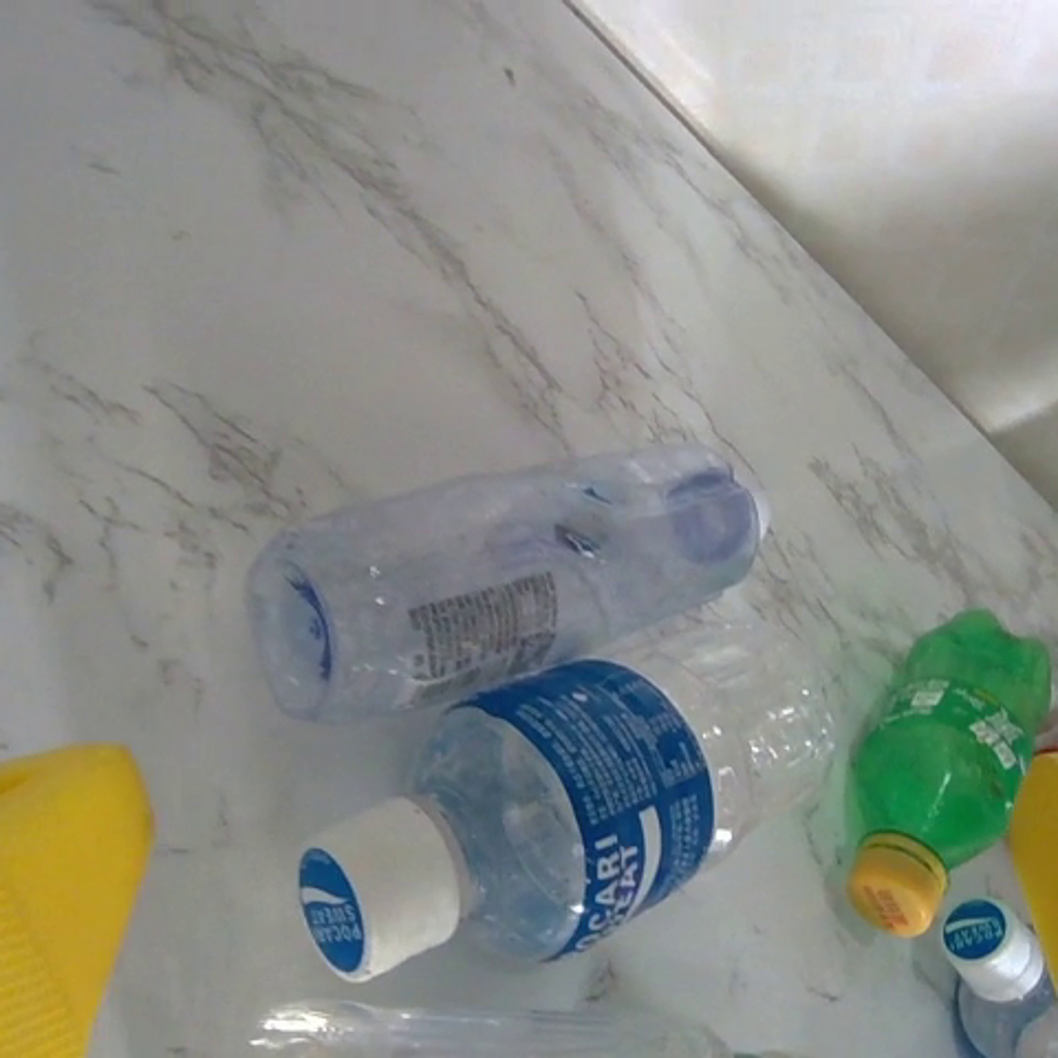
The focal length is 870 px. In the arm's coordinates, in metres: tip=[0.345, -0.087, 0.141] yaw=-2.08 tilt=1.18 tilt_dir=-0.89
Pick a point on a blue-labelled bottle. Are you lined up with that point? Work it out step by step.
Blue-labelled bottle: pixel (574, 816)
Going straight down, the gripper lands at: (169, 890)
Offset right in the image ≈ 0.058 m
Offset up in the image ≈ 0.014 m
Image right, in the arm's axes = (cos(yaw), sin(yaw)) = (cos(-2.08), sin(-2.08)) = (-0.487, -0.873)
Image up, in the arm's axes = (-sin(yaw), cos(yaw)) = (0.873, -0.487)
Move = offset right × image right + offset up × image up = 0.058 × (-0.487, -0.873) + 0.014 × (0.873, -0.487) = (-0.016, -0.057) m
New position = tip + move = (0.345, -0.087) + (-0.016, -0.057) = (0.329, -0.144) m
Length of the move = √((-0.016)² + (-0.057)²) = 0.059 m
Lined up (within 0.02 m)? 0.059 ≥ 0.02, so no
